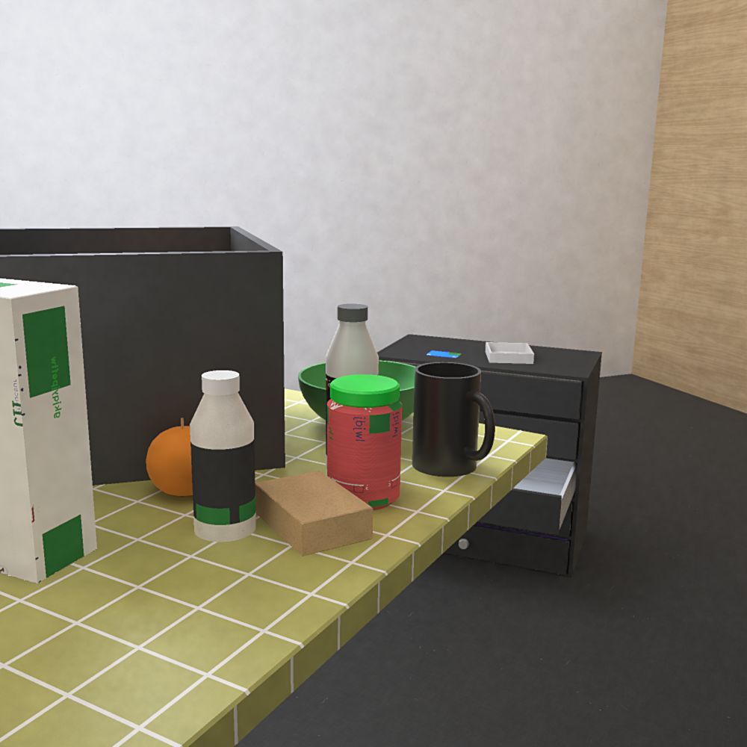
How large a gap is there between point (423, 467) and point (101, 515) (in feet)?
1.018

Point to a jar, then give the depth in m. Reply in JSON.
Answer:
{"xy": [365, 437], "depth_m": 0.730}

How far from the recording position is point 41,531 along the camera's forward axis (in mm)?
613

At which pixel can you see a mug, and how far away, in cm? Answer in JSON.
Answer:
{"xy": [449, 419], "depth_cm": 82.2}

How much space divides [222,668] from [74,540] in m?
0.196

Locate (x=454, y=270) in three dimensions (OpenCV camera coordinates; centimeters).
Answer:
(36.6, -46.8, 377.7)

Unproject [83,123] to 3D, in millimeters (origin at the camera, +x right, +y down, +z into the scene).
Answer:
(-1045, -900, 3010)

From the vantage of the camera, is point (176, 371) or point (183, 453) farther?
point (176, 371)

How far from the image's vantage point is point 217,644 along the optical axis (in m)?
0.545

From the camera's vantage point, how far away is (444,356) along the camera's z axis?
2.274m

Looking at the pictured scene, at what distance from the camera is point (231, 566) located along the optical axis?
648mm

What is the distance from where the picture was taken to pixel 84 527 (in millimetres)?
655

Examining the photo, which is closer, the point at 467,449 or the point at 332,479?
the point at 332,479

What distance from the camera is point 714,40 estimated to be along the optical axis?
144.65 inches

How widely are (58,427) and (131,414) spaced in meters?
0.178

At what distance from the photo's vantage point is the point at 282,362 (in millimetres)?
826

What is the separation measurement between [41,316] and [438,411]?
1.265ft

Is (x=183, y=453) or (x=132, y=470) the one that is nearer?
(x=183, y=453)

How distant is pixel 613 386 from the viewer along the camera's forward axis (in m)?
4.098
